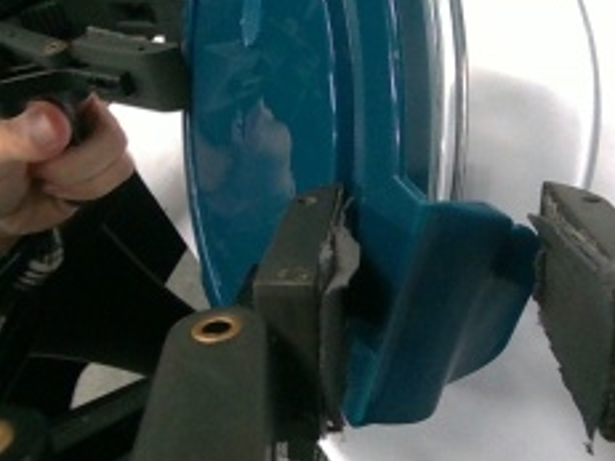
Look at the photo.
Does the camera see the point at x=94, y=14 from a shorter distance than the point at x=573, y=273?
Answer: Nope
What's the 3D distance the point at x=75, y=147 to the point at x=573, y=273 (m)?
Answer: They're about 0.231 m apart.
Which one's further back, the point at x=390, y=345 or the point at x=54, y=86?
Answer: the point at x=54, y=86
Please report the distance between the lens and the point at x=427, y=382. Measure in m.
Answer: Roughly 0.094 m from the viewpoint.
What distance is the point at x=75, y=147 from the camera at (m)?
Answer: About 0.260 m.
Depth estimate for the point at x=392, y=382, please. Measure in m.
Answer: Roughly 0.092 m from the viewpoint.
